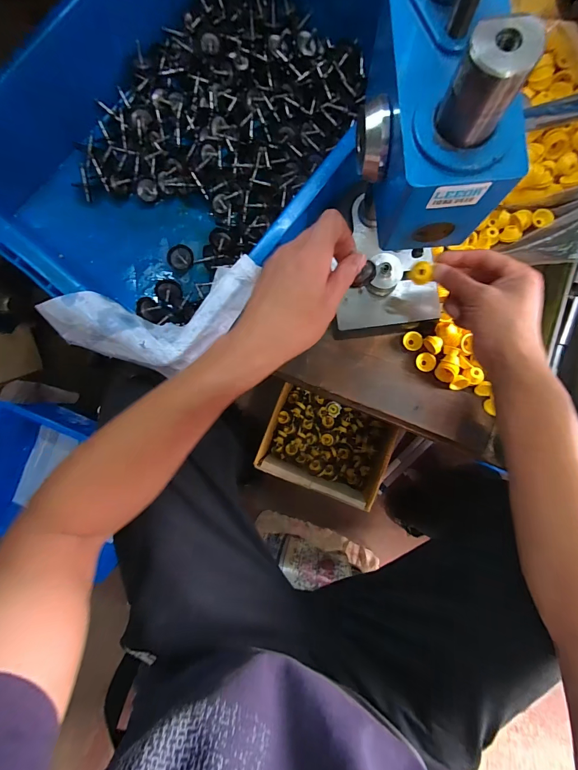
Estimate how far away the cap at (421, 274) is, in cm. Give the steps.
Opposite edges: (406, 273), (432, 273)
Actual span ≈ 2.7 cm
Span in pixels = 432 - 406 = 26 px
Focal length ≈ 340 px
Depth = focal length * actual span / span in pixels = 340 * 2.7 / 26 = 35.3 cm
